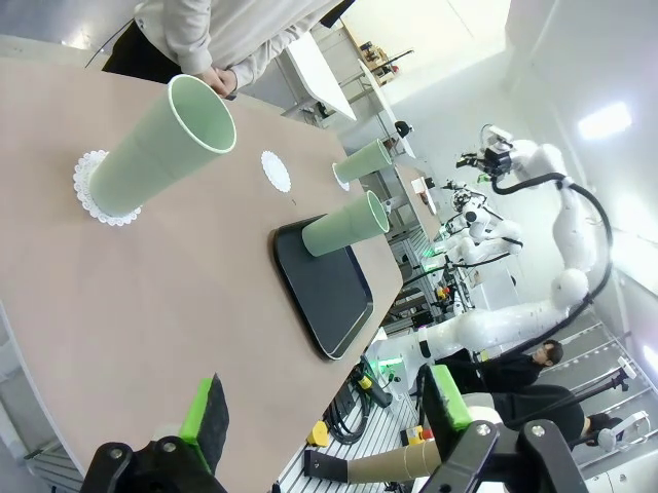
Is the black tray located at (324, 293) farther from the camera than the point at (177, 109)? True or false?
true
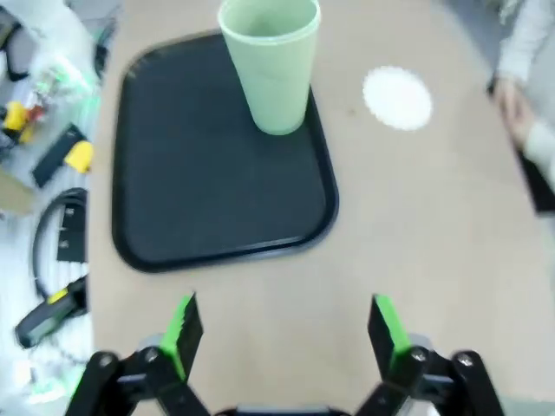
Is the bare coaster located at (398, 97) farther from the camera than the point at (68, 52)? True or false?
false
